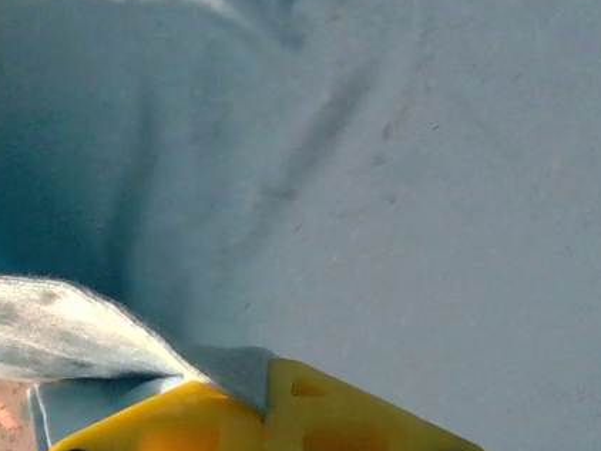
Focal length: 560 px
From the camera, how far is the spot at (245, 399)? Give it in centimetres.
7.6 centimetres
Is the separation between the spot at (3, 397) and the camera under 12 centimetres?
nope
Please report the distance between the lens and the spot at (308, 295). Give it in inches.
11.2 inches
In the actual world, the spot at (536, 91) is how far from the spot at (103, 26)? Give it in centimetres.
22.2 centimetres
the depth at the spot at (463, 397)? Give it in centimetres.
39.3 centimetres
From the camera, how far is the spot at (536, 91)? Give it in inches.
11.7 inches
